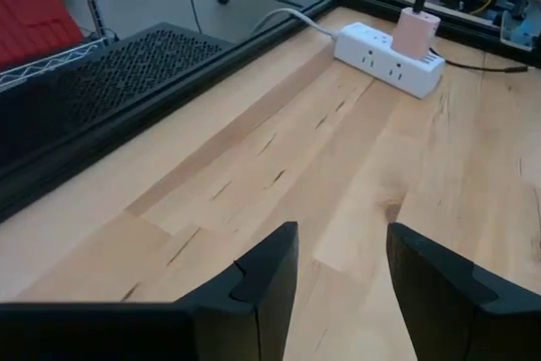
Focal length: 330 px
**Question:** The white power strip would end up on which side, right or left, if the picture were turned through 360°?
**Answer:** right

**Question:** Panning which way, left or right, would carry the pink adapter out of view before it ever reaches the centre?
**Answer:** left

**Question:** Suppose a robot must pull the white power strip, not push it, so it lines up with the image centre. Which side of the white power strip should the gripper hold, left or right?
**Answer:** left

**Question:** If the pink adapter were removed, would the number of items to the left of the gripper, from the camera's view, go down?
**Answer:** no

